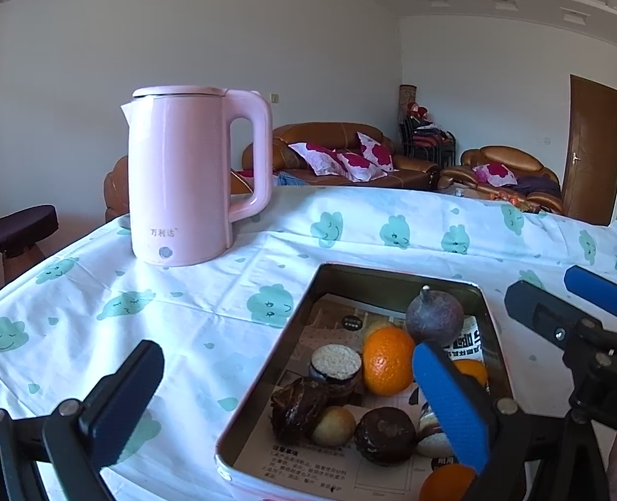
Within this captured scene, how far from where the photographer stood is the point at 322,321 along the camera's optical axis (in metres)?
0.257

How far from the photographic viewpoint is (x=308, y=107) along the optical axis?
111.95 inches

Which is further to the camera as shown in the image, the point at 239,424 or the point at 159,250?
the point at 159,250

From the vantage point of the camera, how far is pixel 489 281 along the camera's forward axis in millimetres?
327

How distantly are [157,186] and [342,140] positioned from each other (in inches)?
112.02

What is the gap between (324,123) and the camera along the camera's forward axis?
284.4 centimetres

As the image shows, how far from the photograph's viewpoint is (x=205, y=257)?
358 mm

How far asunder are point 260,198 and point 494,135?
4229 millimetres

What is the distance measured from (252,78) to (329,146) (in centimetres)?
96.3

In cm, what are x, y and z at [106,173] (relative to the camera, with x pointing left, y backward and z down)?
(137.5, -168.3, -54.0)

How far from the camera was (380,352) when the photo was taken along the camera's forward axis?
0.174 m

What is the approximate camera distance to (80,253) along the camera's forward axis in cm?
30.3

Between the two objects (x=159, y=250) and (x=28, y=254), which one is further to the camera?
(x=28, y=254)

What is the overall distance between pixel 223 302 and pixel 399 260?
0.221 m

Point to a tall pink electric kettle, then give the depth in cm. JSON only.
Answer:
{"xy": [183, 176], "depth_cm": 31.9}

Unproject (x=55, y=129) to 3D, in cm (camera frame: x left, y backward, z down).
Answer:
(160.7, -130.9, -80.4)

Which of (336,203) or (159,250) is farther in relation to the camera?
(336,203)

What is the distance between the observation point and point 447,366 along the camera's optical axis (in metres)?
0.085
